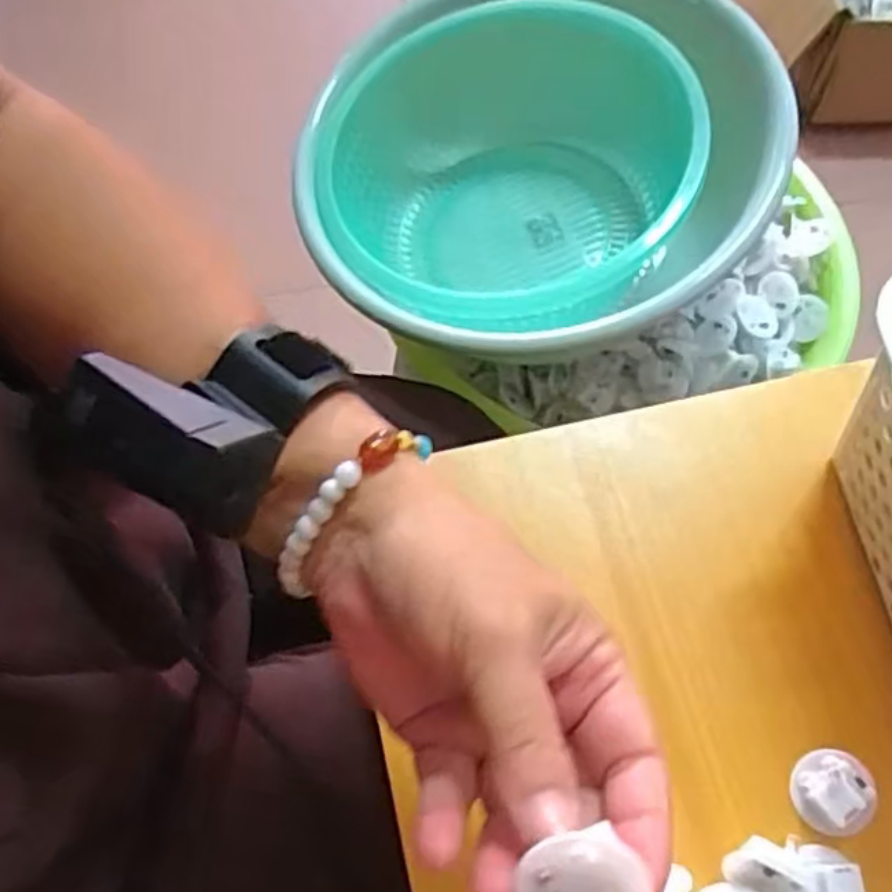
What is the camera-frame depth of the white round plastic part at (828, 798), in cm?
34.4
